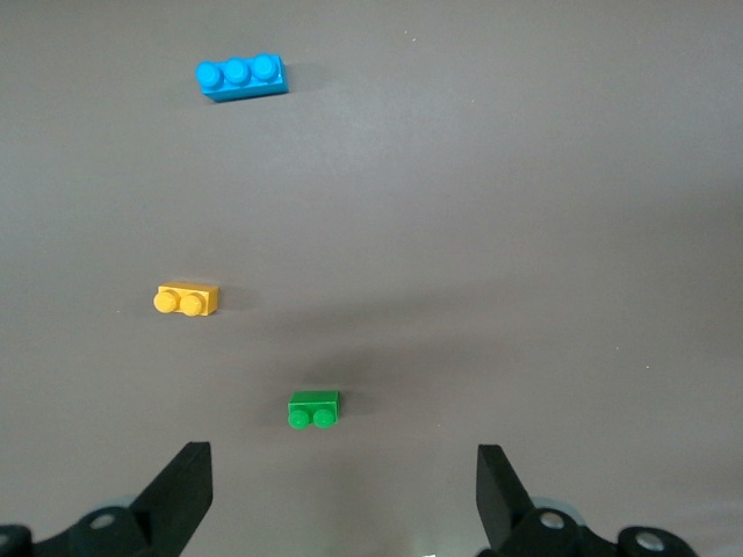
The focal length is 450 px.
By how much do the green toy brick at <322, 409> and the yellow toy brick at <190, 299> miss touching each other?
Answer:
6.0 inches.
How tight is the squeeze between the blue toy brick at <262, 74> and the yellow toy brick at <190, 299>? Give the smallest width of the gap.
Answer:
8.9 inches.
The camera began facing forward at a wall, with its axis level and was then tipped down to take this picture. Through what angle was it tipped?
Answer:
80 degrees.
